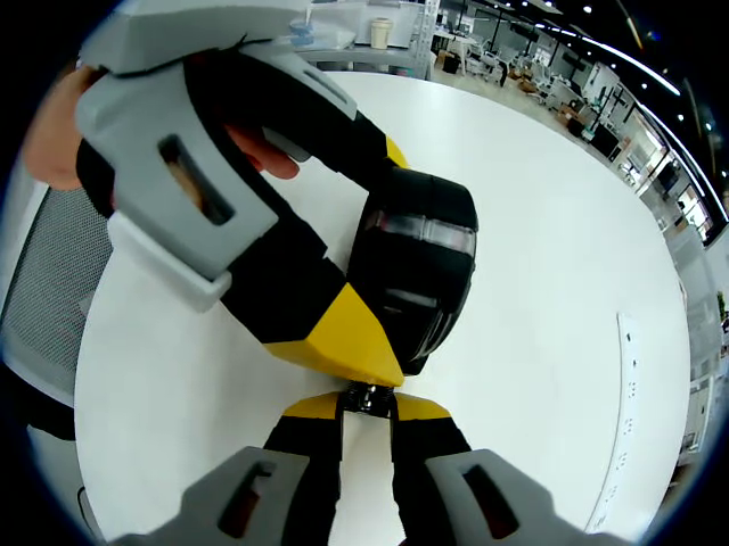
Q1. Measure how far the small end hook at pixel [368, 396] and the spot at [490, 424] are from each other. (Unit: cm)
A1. approximately 8.6 centimetres

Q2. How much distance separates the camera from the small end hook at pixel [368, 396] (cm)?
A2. approximately 10.5 centimetres

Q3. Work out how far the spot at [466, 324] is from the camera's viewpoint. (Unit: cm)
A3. approximately 14.6 centimetres

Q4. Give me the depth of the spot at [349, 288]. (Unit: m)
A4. approximately 0.061 metres

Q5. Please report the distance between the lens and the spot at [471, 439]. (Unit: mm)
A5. approximately 115 millimetres

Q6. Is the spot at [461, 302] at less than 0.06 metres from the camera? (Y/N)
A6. N

